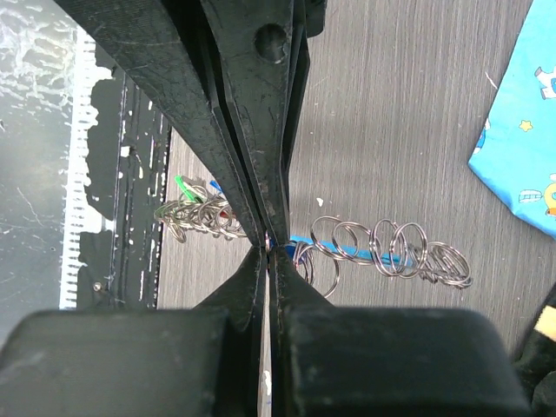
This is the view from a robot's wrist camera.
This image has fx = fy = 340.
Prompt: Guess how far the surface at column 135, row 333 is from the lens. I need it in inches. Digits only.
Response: 1.3

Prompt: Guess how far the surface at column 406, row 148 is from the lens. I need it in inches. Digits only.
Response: 15.8

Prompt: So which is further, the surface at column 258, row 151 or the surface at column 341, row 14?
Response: surface at column 341, row 14

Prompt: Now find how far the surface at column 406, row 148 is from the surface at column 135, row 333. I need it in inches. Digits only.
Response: 16.4

